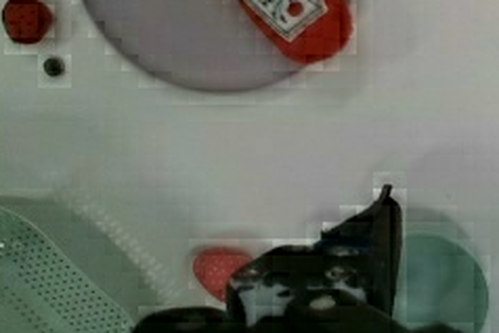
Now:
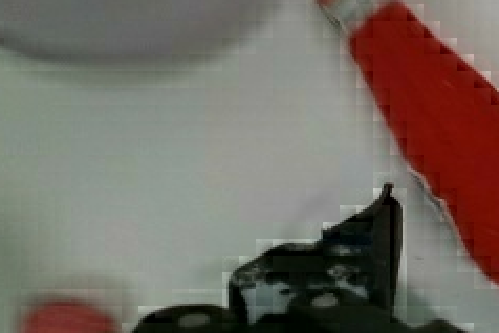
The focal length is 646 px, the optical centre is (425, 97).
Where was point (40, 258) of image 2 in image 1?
[200, 222]
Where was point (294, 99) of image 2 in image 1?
[339, 111]
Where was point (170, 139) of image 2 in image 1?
[270, 143]
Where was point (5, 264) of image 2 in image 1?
[178, 229]
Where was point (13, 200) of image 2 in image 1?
[179, 190]
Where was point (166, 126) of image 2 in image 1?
[266, 136]
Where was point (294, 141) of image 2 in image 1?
[342, 135]
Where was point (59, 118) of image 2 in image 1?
[201, 138]
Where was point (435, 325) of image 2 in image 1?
on the gripper
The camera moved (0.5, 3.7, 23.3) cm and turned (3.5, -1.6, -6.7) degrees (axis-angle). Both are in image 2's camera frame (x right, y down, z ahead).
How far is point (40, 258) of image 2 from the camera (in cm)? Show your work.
In image 1: (200, 222)
Lens distortion: small
With the camera's turn undone = (200, 222) rotated by (-3.5, 1.6, 6.7) degrees = (202, 236)
Parallax in x = 202 - 40 = 162 px
Pixels from centre = 202 - 425 = -223 px
Depth = (focal length * move right - pixels from centre * move ahead) / parallax = (646 * 0.5 - (-223) * 23.3) / 162 = (323 - (-5195.9)) / 162 = 5518.9 / 162 = 34.1 cm
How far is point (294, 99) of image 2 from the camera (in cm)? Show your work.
In image 1: (339, 111)
Lens distortion: small
With the camera's turn undone = (339, 111) rotated by (-3.5, 1.6, 6.7) degrees = (354, 141)
Parallax in x = 354 - 294 = 60 px
Pixels from centre = 354 - 425 = -71 px
Depth = (focal length * move right - pixels from centre * move ahead) / parallax = (646 * 0.5 - (-71) * 23.3) / 60 = (323 - (-1654.3)) / 60 = 1977.3 / 60 = 33.0 cm
